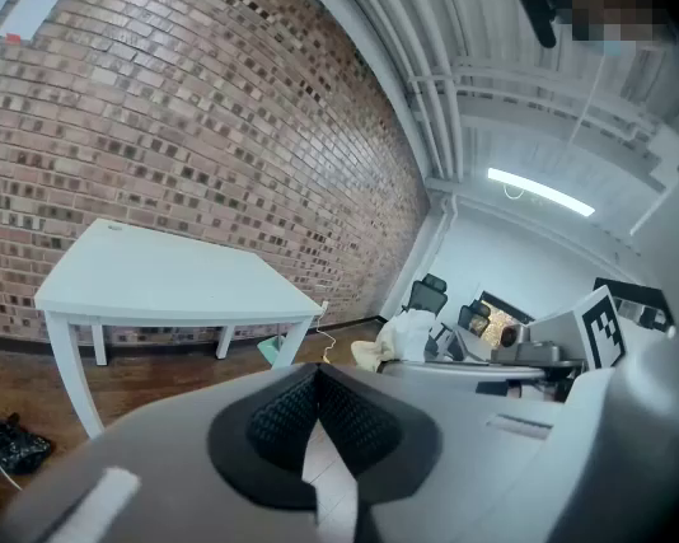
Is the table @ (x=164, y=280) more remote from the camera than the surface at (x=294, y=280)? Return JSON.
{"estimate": false}
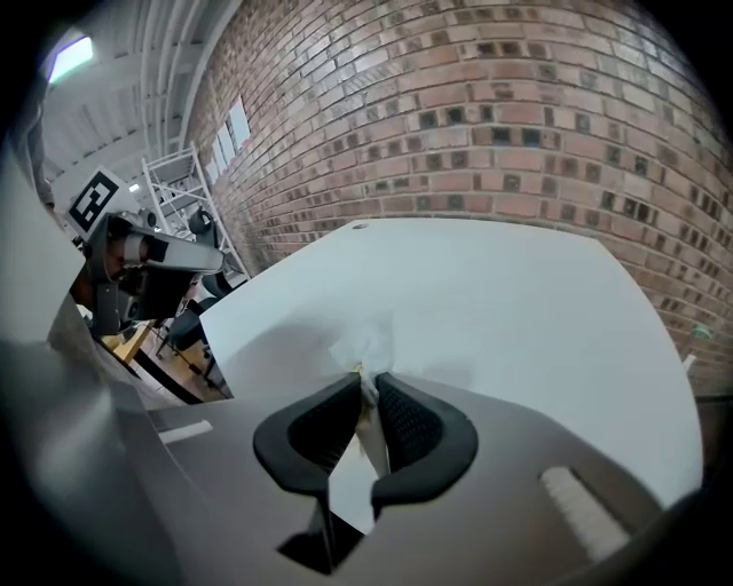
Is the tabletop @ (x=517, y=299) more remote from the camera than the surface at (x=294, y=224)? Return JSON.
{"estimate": false}
